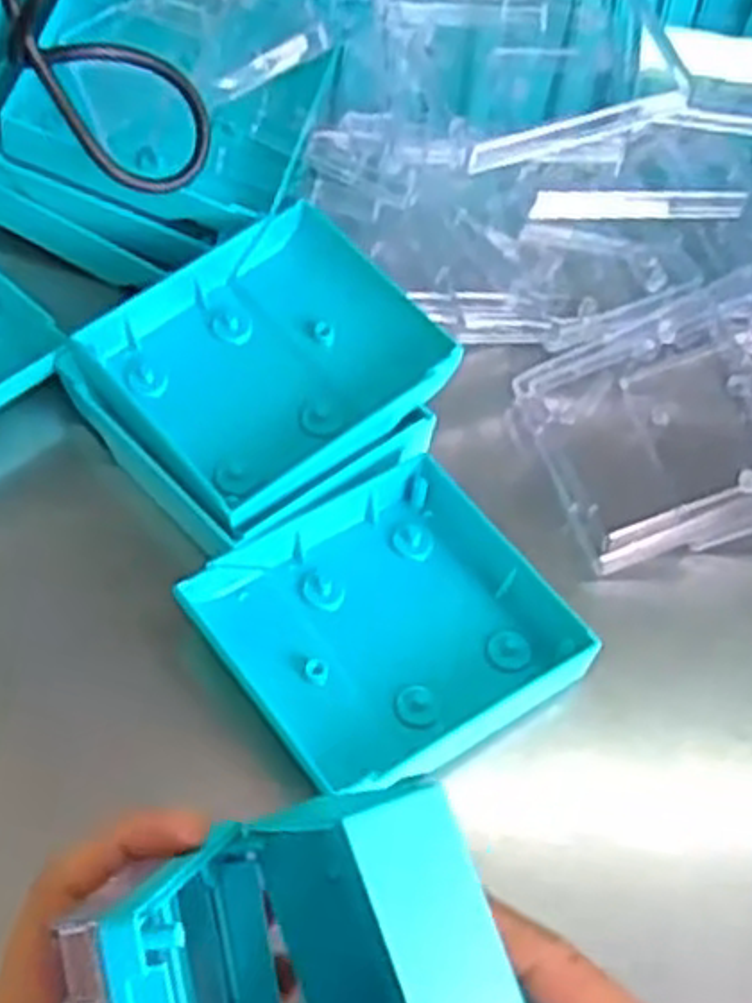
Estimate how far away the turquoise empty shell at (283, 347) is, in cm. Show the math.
Edge pixels: (175, 271), (361, 452)
Physical span ≈ 10.2 cm
Apparent span = √((361 − 175)² + (452 − 271)²) = 260 px
Focal length ≈ 1160 px
Depth = focal length × physical span / apparent span = 1160 × 10.2 / 260 = 45.5 cm
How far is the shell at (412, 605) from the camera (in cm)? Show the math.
Edge pixels: (259, 712), (512, 545)
Physical span ≈ 11.0 cm
Apparent span = √((512 − 259)² + (712 − 545)²) = 303 px
Depth = focal length × physical span / apparent span = 1160 × 11.0 / 303 = 42.1 cm
